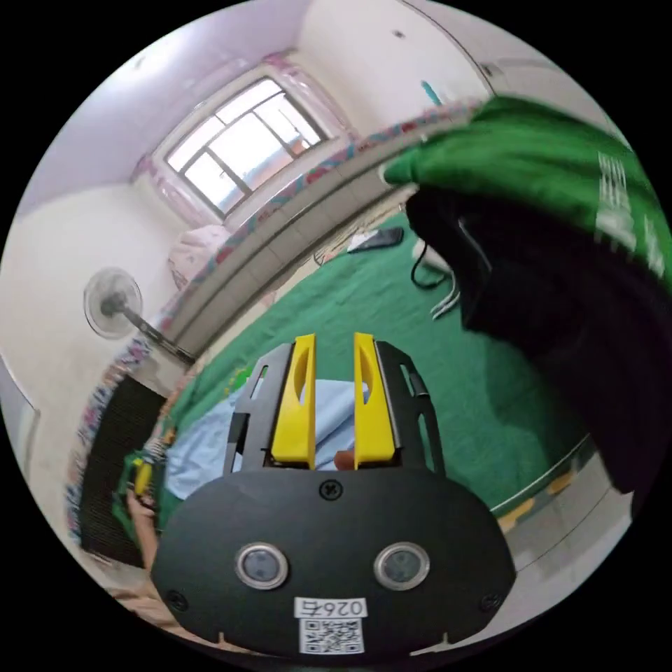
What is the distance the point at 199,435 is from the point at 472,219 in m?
0.859

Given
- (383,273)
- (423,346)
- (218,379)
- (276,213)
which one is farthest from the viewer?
(276,213)

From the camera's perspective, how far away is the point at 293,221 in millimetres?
1228

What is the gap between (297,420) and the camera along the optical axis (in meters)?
0.070

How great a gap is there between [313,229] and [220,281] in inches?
32.10

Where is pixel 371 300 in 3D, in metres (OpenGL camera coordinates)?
(0.077, 0.094, -0.456)

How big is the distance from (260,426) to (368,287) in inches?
18.56

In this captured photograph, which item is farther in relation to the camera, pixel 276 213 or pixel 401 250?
pixel 276 213

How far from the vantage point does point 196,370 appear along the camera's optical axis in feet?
3.375

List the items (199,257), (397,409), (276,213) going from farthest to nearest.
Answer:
(199,257) → (276,213) → (397,409)

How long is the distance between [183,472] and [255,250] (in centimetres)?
138.2

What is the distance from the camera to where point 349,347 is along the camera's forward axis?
0.402m

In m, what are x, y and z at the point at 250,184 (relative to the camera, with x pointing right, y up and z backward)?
(-1.467, 2.599, -2.490)

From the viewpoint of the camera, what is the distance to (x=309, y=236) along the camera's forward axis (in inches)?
52.19

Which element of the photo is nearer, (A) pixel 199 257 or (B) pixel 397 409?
(B) pixel 397 409

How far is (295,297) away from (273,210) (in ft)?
2.998

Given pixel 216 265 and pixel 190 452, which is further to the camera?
pixel 216 265

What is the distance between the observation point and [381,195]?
123.7 cm

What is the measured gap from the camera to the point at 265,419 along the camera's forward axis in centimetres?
6.9

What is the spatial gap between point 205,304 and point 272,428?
5.730 feet

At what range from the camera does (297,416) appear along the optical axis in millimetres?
71

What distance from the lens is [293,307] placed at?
657mm

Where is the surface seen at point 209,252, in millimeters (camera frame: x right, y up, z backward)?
(-1579, 1074, -1968)
